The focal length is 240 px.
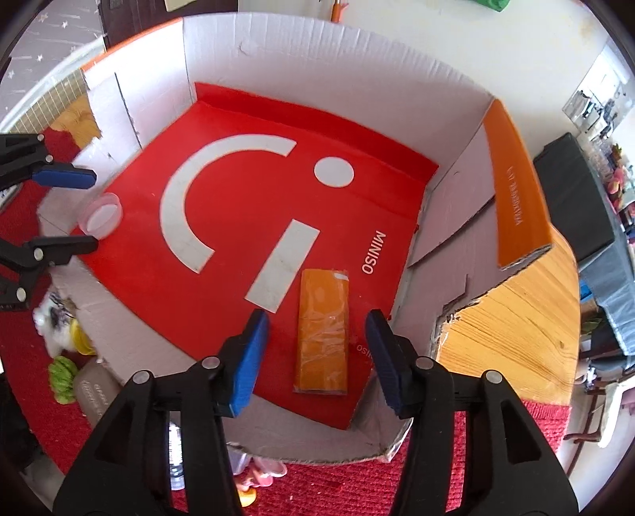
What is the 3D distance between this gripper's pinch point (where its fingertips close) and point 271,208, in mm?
76

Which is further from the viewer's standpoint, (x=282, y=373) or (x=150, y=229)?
(x=150, y=229)

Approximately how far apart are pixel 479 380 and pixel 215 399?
89 mm

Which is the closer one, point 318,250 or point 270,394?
point 270,394

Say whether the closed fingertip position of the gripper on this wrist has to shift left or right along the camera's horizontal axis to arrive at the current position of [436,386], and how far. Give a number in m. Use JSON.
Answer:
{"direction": "right", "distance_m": 0.036}

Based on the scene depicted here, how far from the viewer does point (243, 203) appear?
15.6 centimetres

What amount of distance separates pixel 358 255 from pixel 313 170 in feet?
0.233

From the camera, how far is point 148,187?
15.6 centimetres

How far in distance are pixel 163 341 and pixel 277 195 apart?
119 mm

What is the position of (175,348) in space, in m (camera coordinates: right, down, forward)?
(-0.080, 0.055, 0.116)

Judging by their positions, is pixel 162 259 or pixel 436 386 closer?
pixel 436 386

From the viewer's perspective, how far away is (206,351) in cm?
11.8

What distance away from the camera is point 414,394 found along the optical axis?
6.4 cm

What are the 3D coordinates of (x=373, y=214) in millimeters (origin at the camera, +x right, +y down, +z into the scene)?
(39, -26, 160)

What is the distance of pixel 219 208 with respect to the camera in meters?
0.153

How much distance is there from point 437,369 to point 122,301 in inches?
6.94

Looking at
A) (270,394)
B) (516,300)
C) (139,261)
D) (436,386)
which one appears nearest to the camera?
(436,386)

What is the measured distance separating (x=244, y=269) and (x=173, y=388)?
0.084 m

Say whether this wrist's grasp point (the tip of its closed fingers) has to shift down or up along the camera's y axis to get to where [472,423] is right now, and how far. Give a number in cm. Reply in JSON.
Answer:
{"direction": "down", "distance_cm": 1.9}

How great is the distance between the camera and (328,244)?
0.149 metres

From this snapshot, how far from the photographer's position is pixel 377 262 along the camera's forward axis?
0.147m

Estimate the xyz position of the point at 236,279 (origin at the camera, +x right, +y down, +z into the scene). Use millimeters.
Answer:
(-46, 15, 136)

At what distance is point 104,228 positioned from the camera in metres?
0.132

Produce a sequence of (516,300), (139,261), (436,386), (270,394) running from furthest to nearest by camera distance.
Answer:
(516,300), (139,261), (270,394), (436,386)

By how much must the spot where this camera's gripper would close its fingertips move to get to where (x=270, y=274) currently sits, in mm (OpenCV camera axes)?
(-27, -24, 10)

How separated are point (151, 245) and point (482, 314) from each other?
0.257m

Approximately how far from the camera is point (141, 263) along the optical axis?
0.134 metres
